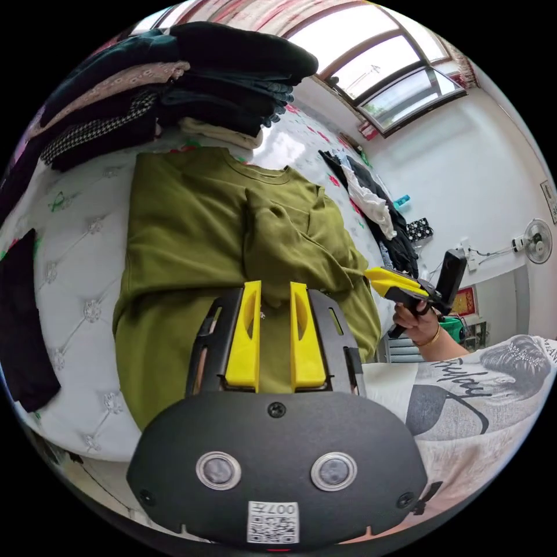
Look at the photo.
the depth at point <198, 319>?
About 26.6 cm.

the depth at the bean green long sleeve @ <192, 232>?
About 27.9 cm.

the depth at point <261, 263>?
About 33.6 cm.

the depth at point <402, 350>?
About 191.3 cm.

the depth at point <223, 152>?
About 39.4 cm.

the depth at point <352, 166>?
About 105.4 cm.

